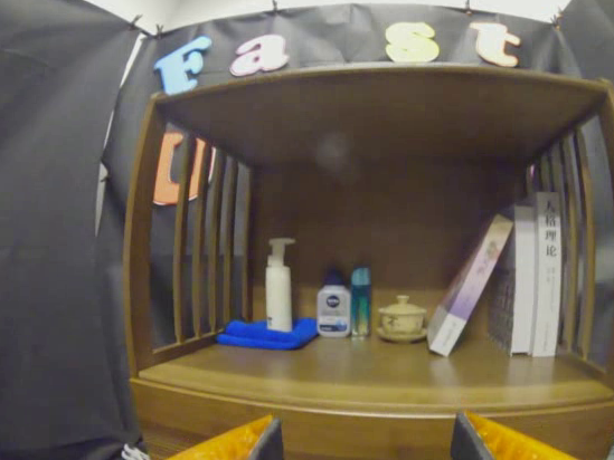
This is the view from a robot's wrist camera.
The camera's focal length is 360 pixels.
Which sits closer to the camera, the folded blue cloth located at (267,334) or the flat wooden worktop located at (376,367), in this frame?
the flat wooden worktop
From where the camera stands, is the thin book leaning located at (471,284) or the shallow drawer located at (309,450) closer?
the shallow drawer
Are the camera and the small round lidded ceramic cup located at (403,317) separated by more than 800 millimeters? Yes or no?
no
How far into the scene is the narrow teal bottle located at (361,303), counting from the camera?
614 millimeters
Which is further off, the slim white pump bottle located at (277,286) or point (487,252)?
the slim white pump bottle located at (277,286)
